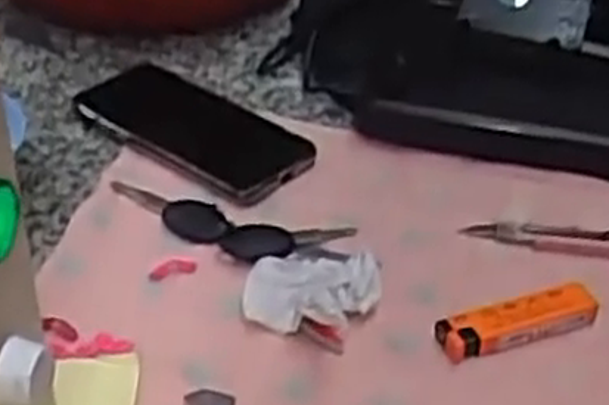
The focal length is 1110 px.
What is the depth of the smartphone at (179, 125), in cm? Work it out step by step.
Edge pixels: (99, 84), (290, 181)
Real size across the view ≈ 12.4 cm
Size in pixels = √((290 − 99)² + (181 − 84)²) = 214 px
Depth = focal length × real size / size in pixels = 1110 × 12.4 / 214 = 64.3 cm
